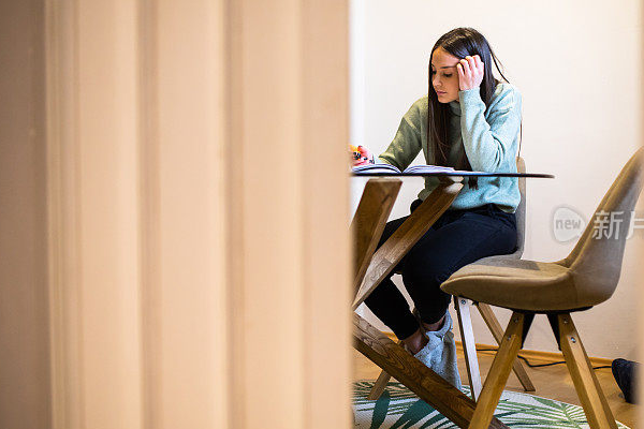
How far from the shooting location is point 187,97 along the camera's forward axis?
0.55 m

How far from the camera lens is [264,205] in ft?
1.75

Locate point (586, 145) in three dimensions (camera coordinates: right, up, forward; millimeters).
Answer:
(1028, 269, 2479)

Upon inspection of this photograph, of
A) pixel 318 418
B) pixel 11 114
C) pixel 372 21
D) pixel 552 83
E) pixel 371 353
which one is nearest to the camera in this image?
pixel 318 418

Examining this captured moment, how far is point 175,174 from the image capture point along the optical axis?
552mm

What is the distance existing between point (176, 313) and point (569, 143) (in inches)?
90.1

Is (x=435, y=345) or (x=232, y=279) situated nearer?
(x=232, y=279)

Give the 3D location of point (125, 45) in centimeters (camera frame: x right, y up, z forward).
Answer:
(-17, 14, 57)

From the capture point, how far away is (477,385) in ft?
5.59

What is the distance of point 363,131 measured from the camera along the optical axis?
10.5ft

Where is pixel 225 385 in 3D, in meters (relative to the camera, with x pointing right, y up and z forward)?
(-0.08, -0.14, 0.54)

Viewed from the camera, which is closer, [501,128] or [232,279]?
[232,279]

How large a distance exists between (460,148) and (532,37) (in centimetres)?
89

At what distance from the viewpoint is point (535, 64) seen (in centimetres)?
261

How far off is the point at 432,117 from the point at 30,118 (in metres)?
1.60

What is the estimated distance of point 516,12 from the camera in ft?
8.70

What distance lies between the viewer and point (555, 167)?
2.57 m

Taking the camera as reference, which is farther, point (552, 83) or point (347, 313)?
point (552, 83)

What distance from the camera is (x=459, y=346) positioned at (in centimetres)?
276

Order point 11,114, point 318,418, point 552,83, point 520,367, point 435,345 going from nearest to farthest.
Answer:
point 318,418
point 11,114
point 435,345
point 520,367
point 552,83

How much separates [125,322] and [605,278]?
3.02ft

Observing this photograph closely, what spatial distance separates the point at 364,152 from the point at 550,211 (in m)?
1.14

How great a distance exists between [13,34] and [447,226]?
51.5 inches
